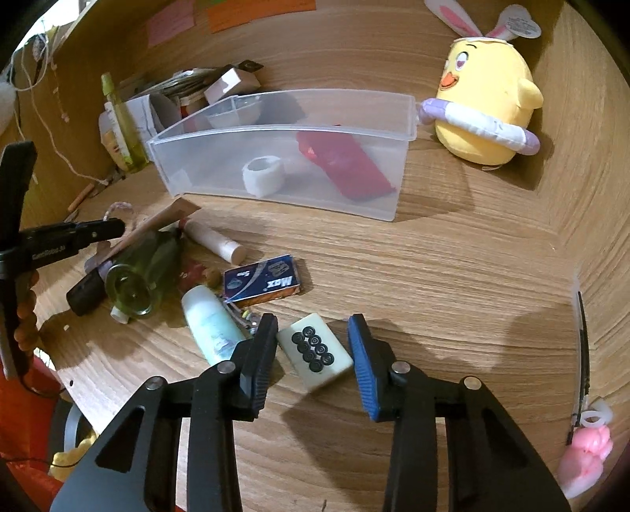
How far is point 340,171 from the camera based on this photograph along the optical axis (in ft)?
0.539

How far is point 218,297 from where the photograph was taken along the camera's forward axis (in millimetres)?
144

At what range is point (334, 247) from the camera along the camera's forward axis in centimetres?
17.2

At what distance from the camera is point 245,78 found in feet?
1.014

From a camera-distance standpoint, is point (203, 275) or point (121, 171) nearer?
point (203, 275)

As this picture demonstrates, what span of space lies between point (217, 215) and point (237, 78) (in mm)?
258

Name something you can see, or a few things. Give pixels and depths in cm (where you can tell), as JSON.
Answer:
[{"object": "clear plastic bin", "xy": [398, 173]}, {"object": "pale teal bottle", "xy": [211, 325], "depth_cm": 12.3}, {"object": "blue box marked Max", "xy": [262, 281], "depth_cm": 14.9}, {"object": "white ring-shaped roll", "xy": [263, 177]}, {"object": "red flat packet", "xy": [349, 171], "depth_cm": 16.1}]

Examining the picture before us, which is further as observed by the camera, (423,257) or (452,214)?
(452,214)

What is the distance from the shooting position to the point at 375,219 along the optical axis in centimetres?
18.8

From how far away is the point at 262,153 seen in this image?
0.568 feet

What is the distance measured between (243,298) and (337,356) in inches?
2.70

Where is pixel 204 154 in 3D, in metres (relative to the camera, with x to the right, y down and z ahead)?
(-0.097, -0.098, 0.192)

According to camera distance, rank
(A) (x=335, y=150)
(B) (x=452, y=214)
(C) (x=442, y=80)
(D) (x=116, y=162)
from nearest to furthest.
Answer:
1. (A) (x=335, y=150)
2. (B) (x=452, y=214)
3. (C) (x=442, y=80)
4. (D) (x=116, y=162)

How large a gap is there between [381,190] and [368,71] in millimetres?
284

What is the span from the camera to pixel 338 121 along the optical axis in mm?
273

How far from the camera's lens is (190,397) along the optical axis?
6.4cm

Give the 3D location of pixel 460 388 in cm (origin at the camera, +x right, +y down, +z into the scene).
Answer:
(5.1, 4.4, 6.3)

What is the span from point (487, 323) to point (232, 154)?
22.7cm
